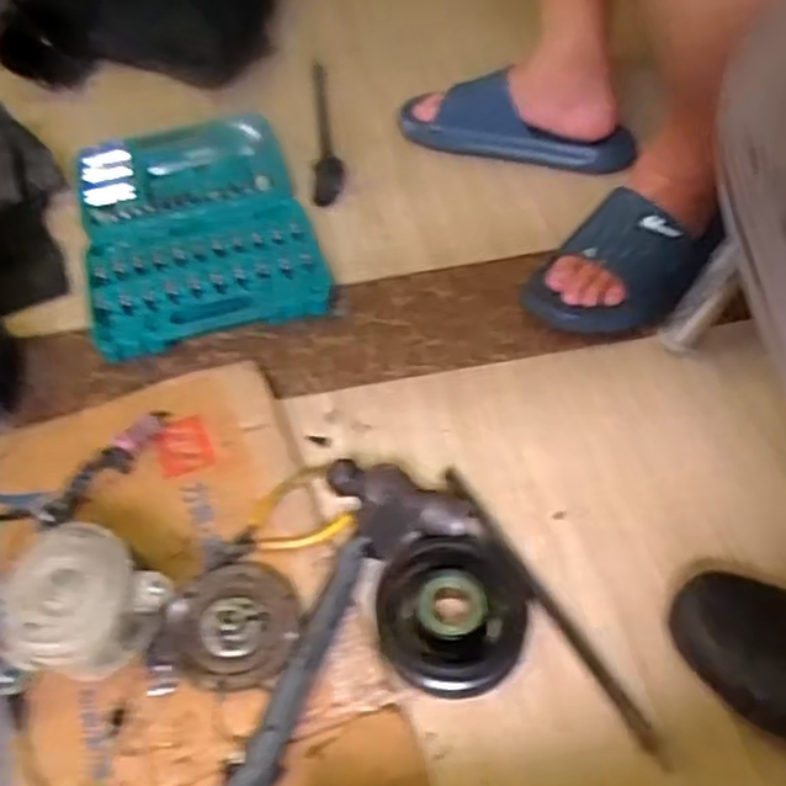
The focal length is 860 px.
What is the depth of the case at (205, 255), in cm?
99.2
